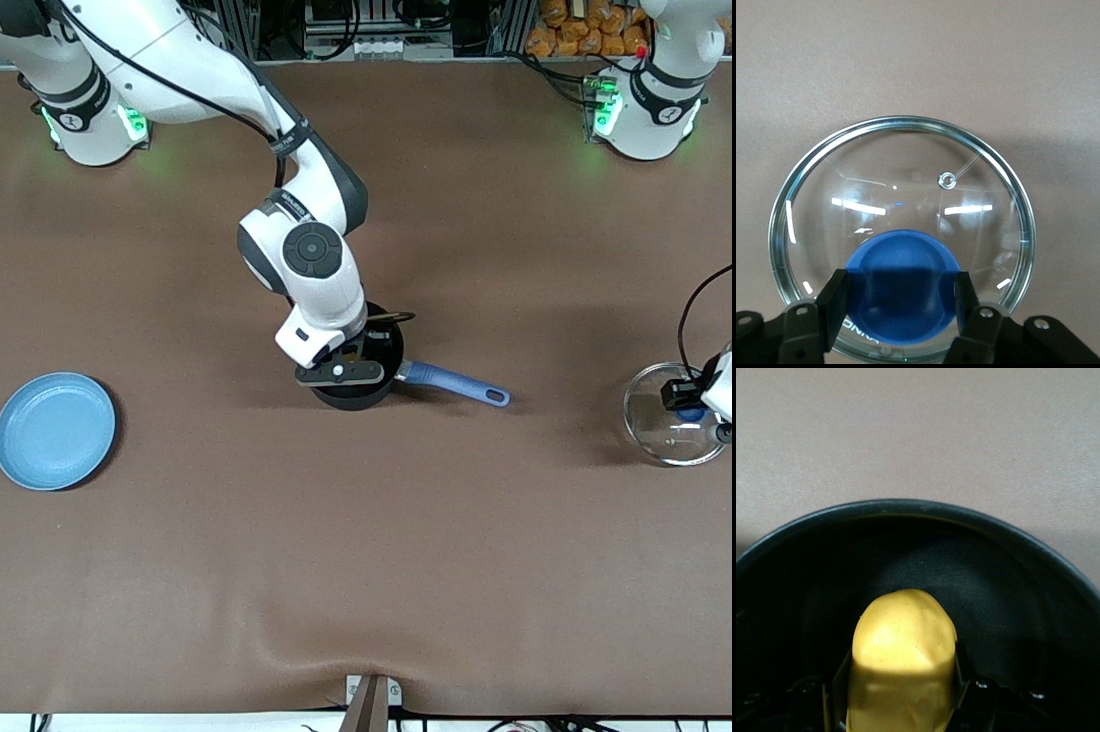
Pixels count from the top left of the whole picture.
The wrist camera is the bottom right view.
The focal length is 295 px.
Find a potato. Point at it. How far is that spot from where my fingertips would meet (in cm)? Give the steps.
Where the fingertips would meet: pixel (903, 657), depth ≈ 16.4 cm
Potato: pixel (900, 659), depth ≈ 13.3 cm
Ahead = object depth - fingertip depth = 13.3 - 16.4 = -3.1 cm
Right of the fingertips ≈ 0.0 cm
Down from the fingertips ≈ -1.0 cm
Straight-line distance = √(ahead² + right² + down²) = √((-3.1)² + 0.0² + (-1.0)²) = 3.3 cm
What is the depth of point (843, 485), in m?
0.178
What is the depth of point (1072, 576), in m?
0.087
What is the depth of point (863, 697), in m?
0.134
